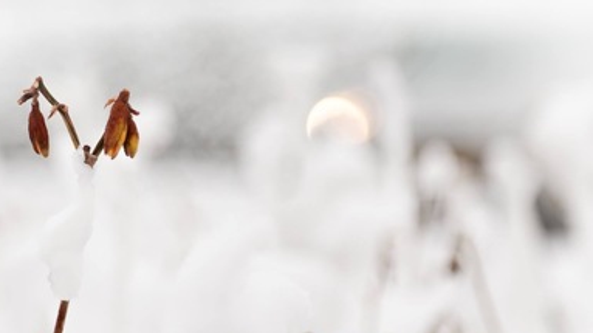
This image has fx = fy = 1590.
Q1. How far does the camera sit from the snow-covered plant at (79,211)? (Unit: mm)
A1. roughly 476 millimeters

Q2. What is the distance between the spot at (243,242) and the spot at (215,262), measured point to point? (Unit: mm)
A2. roughly 15 millimeters

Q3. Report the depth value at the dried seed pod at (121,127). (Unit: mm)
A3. roughly 496 millimeters

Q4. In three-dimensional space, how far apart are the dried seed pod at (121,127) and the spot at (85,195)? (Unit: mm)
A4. roughly 28 millimeters

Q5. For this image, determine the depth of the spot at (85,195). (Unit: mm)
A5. roughly 481 millimeters

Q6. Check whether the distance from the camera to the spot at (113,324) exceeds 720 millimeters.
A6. nope

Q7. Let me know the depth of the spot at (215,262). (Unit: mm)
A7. roughly 497 millimeters

